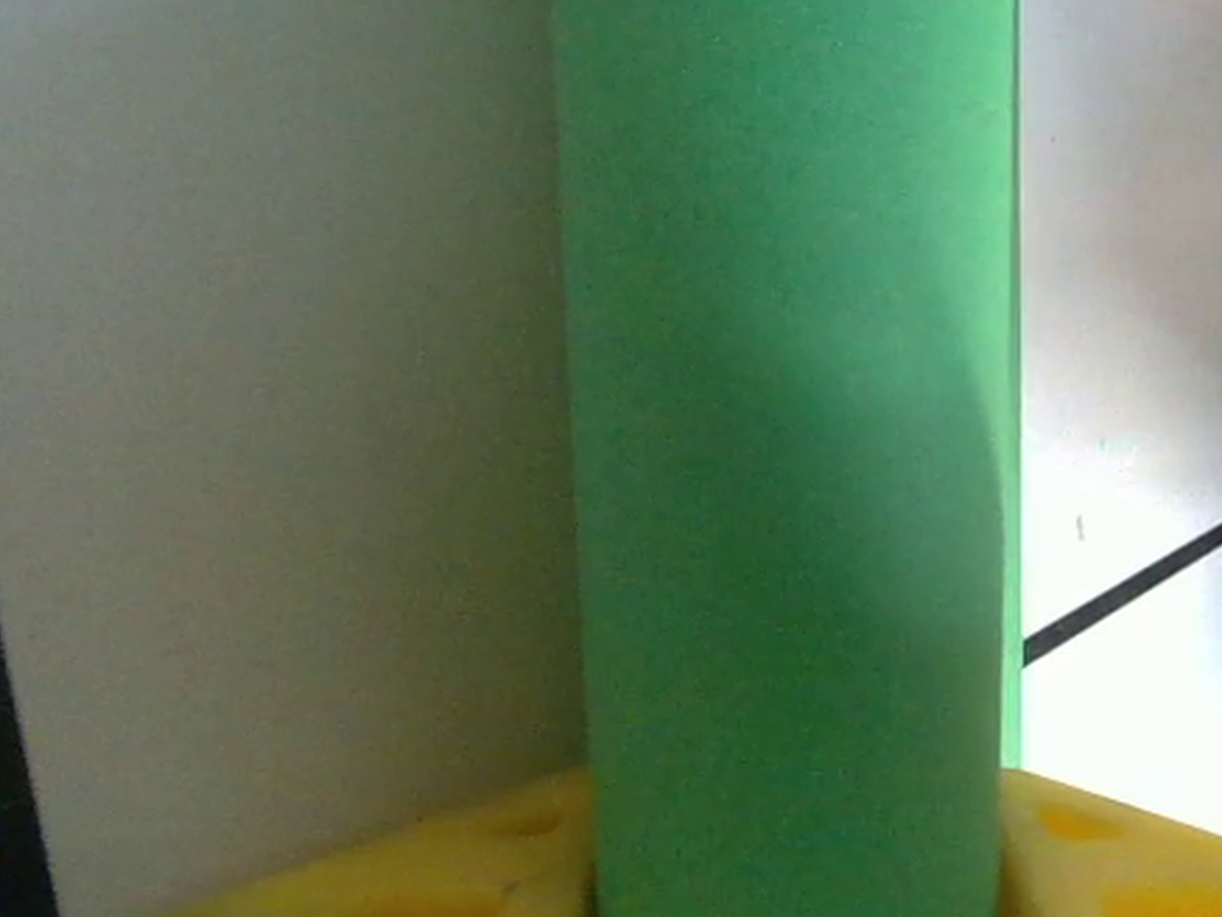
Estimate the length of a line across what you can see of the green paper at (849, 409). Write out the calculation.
Real size ≈ 2.6 cm
Opposite edges: (574, 411), (1013, 409)
Size in pixels = √((1013 - 574)² + (411 - 409)²) = 439 px
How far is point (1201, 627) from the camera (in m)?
0.18
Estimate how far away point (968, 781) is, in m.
0.07
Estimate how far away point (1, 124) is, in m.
0.06
